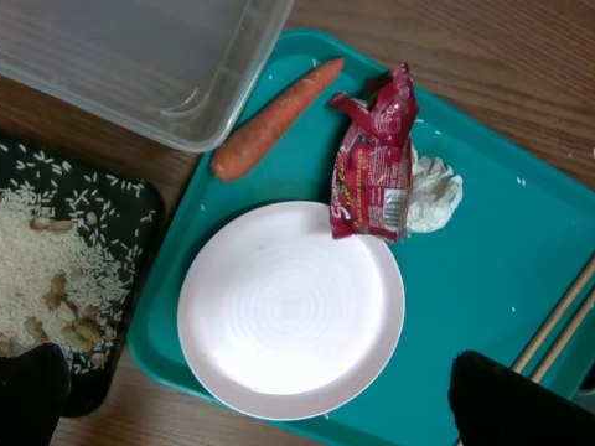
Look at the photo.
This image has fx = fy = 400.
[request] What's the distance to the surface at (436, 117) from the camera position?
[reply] 34.4 cm
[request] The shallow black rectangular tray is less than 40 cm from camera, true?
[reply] Yes
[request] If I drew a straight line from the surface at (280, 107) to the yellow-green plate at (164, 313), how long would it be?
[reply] I can't answer that: there isn't a yellow-green plate in the photo.
